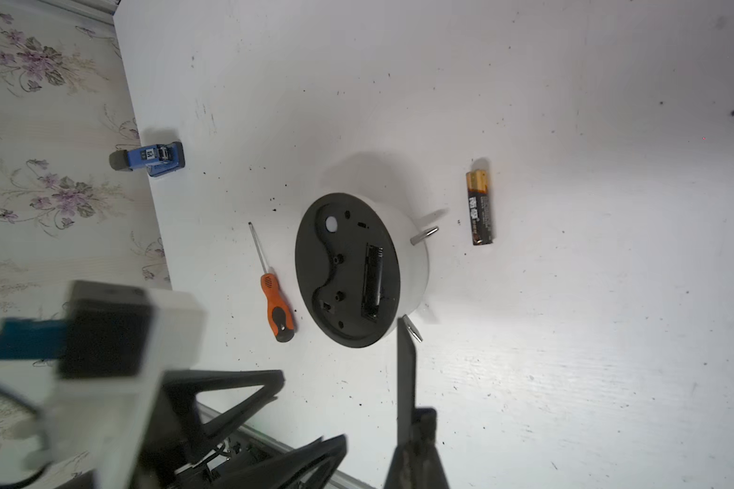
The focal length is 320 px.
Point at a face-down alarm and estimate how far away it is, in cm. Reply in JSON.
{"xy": [350, 269], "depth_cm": 24.0}
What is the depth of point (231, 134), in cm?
41.4
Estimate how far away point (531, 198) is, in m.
0.211
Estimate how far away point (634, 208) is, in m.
0.180
